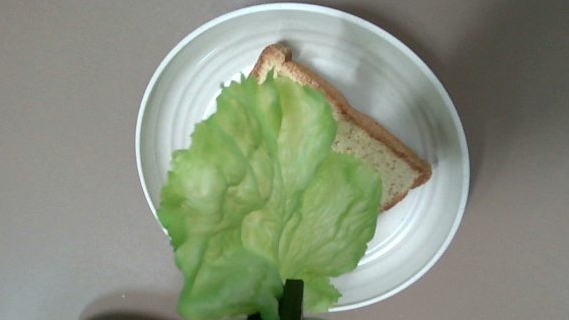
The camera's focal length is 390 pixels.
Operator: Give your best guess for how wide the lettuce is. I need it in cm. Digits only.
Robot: 8.1
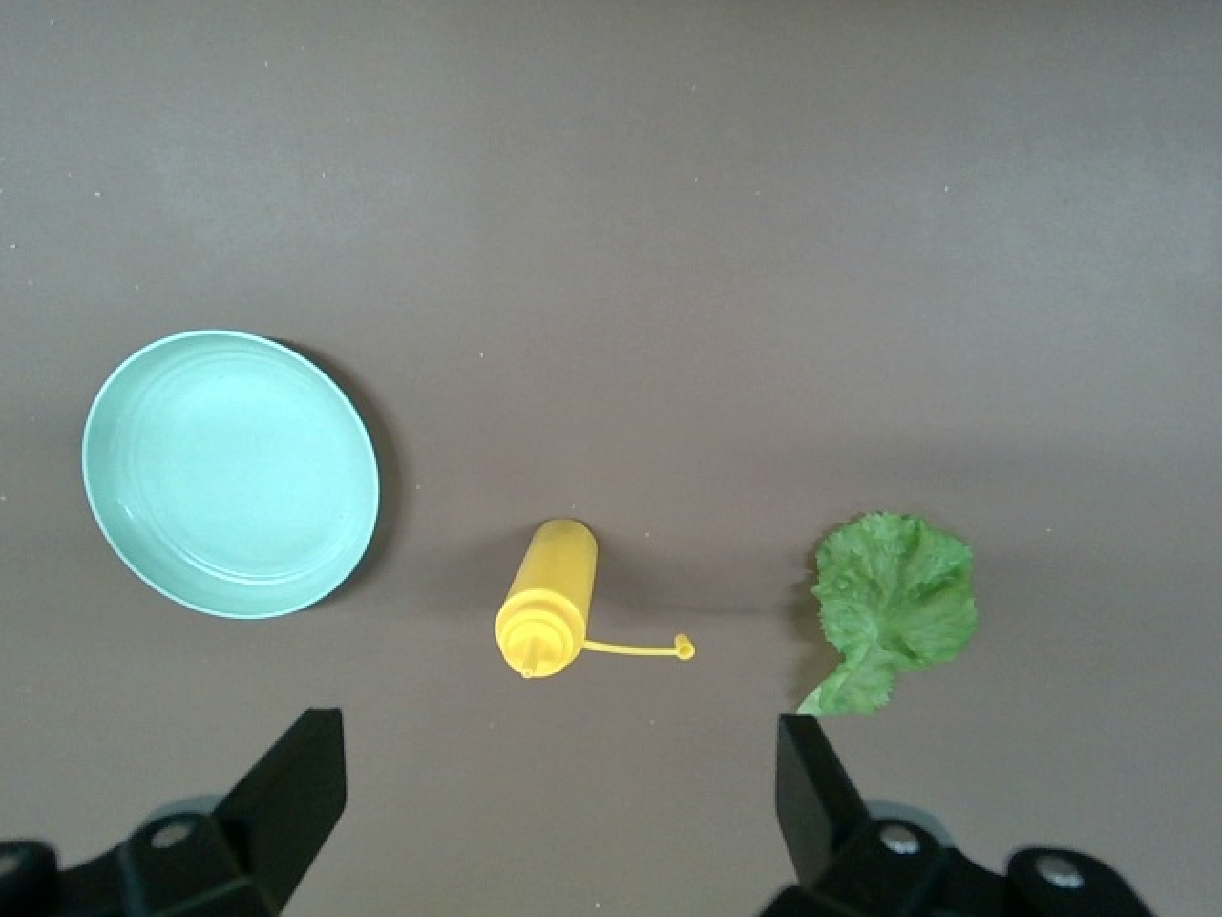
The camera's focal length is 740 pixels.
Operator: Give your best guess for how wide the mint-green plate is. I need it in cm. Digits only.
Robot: 19.7
